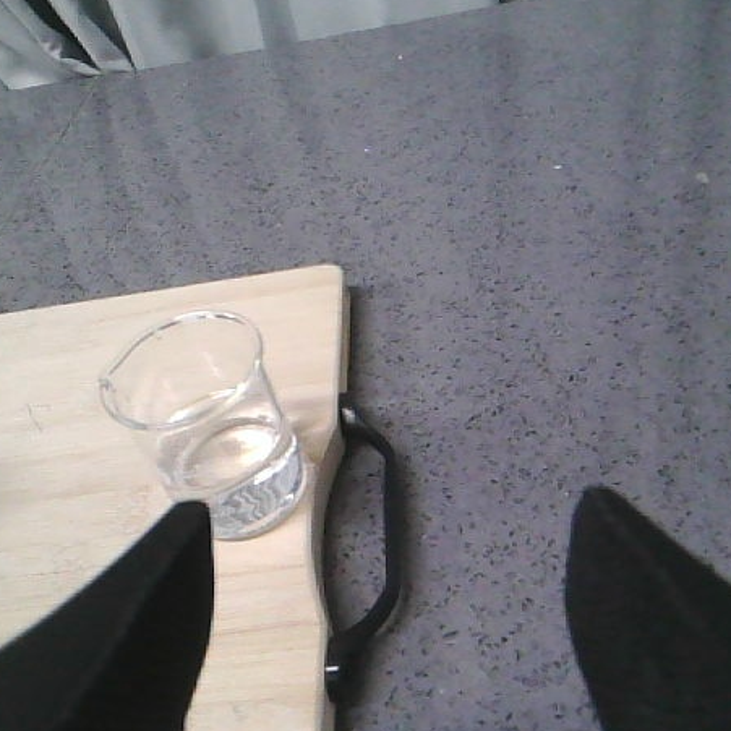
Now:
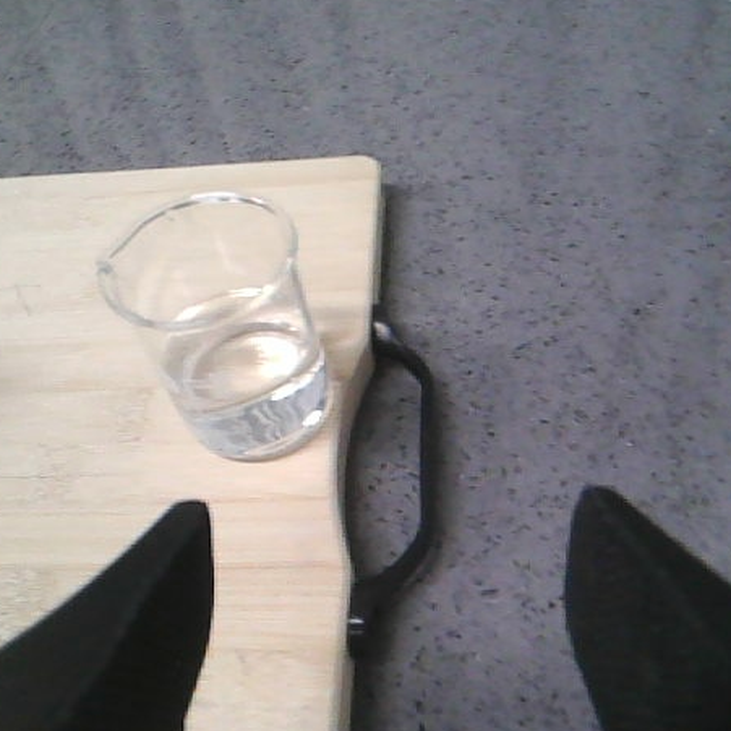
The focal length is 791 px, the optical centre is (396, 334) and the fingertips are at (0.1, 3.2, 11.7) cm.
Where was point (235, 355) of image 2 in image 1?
[220, 448]
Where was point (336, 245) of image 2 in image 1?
[307, 344]
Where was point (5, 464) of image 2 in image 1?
[25, 564]
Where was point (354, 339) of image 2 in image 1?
[324, 425]
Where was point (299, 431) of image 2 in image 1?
[277, 510]
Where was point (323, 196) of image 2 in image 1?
[294, 303]
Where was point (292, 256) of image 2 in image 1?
[259, 358]
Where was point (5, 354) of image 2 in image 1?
[21, 468]
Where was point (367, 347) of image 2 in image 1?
[336, 431]
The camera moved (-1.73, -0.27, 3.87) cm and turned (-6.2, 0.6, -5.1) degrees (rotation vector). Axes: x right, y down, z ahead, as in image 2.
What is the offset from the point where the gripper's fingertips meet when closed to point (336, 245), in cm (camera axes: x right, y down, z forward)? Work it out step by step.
Same point in image 1: (307, 344)
Lens distortion: small
Corrected for the turn = (307, 344) rotated by (6.2, -0.6, 5.1) degrees = (301, 250)
Disparity in x = 301 - 336 = -35 px
Pixels from centre = 301 - 396 = -95 px
Depth = (focal length * move right - pixels from centre * move ahead) / disparity = (791 * (-1.73) - (-95) * 3.87) / (-35) = (-1368.43 - (-367.65)) / (-35) = -1000.78 / (-35) = 28.6 cm
Right of the camera = (x - centre x) * depth / focal length = (336 - 396) * 28.6 / 791 = -2.2 cm
Down from the camera = (y - centre y) * depth / focal length = (245 - 334) * 28.6 / 791 = -3.2 cm
From the fingertips = (right, down, depth) - fingertips = (-2.2, -3.2, 28.6) - (0.1, 3.2, 11.7) = (-2.3, -6.4, 16.9) cm
If I closed now, would that point be between the fingertips? no
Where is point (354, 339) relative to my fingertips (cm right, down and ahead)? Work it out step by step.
Same point in image 1: (324, 425)
Lens distortion: small
Corrected for the turn = (324, 425) rotated by (6.2, -0.6, 5.1) degrees = (312, 332)
Disparity in x = 312 - 354 = -42 px
Pixels from centre = 312 - 396 = -84 px
Depth = (focal length * move right - pixels from centre * move ahead) / disparity = (791 * (-1.73) - (-84) * 3.87) / (-42) = (-1368.43 - (-325.08)) / (-42) = -1043.35 / (-42) = 24.8 cm
Right of the camera = (x - centre x) * depth / focal length = (354 - 396) * 24.8 / 791 = -1.3 cm
Down from the camera = (y - centre y) * depth / focal length = (339 - 334) * 24.8 / 791 = 0.2 cm
From the fingertips = (right, down, depth) - fingertips = (-1.3, 0.2, 24.8) - (0.1, 3.2, 11.7) = (-1.4, -3.0, 13.1) cm
If I closed now, would that point be between the fingertips? no
